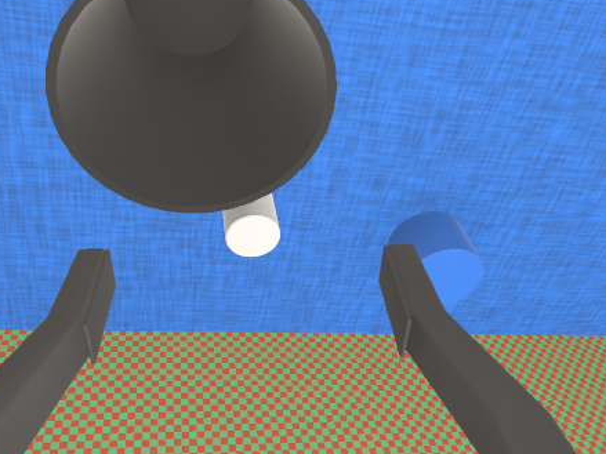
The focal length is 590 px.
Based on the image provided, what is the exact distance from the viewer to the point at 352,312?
1.321ft

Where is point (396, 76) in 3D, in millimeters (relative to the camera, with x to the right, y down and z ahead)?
(46, -74, 294)

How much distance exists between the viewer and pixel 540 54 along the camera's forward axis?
0.30 m

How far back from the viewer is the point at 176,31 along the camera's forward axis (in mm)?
256

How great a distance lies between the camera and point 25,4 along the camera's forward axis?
0.24 meters

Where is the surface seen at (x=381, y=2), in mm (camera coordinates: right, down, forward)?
(35, -101, 268)

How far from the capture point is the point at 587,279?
0.42m

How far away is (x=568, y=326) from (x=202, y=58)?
341mm

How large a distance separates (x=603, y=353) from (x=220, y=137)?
94.1 centimetres

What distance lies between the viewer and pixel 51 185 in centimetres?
29.9

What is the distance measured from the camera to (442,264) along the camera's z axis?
334mm

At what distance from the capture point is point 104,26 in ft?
0.70
